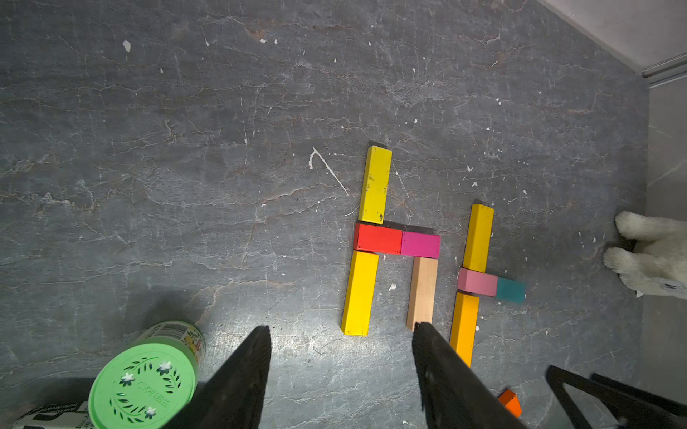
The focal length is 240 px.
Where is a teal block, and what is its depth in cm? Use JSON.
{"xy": [509, 289], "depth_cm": 36.6}
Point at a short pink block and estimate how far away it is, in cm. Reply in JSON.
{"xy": [418, 245], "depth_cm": 31.0}
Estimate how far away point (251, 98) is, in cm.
26.6
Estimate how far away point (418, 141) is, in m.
0.337
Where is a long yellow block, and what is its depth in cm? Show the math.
Position in the image: (378, 166)
Edges: (370, 222), (380, 147)
Size in the image = sqrt((380 - 370)^2 + (222 - 147)^2) = 76 px
True size ≈ 8.8 cm
Depth = focal length * true size / size in the image = 240 * 8.8 / 76 = 27.8 cm
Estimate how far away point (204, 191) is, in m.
0.247
